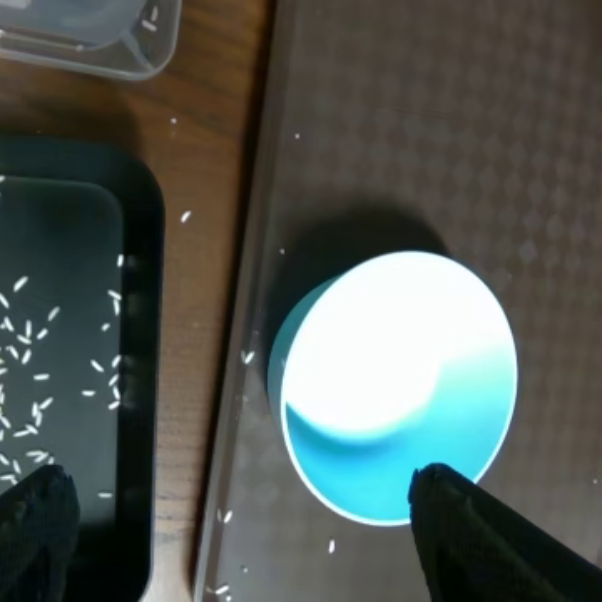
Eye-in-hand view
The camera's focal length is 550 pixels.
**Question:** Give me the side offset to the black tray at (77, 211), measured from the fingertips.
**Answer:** 68 mm to the left

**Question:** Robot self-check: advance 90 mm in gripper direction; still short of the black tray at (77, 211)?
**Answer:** Yes

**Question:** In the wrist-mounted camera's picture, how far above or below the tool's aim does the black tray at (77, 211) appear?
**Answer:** 6 mm up

